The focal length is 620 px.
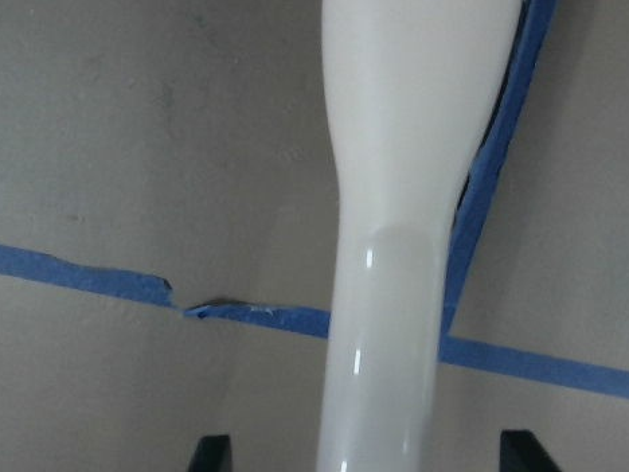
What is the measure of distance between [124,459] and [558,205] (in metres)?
0.168

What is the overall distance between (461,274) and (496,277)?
0.035ft

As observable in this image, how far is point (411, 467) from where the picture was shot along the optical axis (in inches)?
5.19

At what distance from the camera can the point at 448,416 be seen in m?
0.209

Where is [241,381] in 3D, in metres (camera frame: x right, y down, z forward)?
(-0.024, 0.048, 0.207)

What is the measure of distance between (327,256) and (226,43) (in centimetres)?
6.8

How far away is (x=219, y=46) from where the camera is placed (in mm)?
169

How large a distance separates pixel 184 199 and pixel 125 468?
0.103 meters

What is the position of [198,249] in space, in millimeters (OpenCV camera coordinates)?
(-35, 4, 190)

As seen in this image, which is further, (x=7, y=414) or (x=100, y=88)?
(x=7, y=414)

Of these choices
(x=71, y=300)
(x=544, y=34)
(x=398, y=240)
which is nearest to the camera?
(x=398, y=240)

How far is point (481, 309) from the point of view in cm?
19.5

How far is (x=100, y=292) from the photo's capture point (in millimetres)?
196

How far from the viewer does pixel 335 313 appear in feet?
0.430

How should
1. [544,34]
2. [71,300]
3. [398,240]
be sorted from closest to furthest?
[398,240], [544,34], [71,300]

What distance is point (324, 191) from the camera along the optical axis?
18.3cm

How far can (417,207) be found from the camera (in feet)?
0.406

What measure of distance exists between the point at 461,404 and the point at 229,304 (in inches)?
3.31

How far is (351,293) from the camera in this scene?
0.127 m

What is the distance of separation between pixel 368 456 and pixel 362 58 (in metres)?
0.079

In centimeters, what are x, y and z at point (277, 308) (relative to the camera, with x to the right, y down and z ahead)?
(-1.2, 2.3, 19.7)

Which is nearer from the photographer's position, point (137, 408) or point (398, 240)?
point (398, 240)
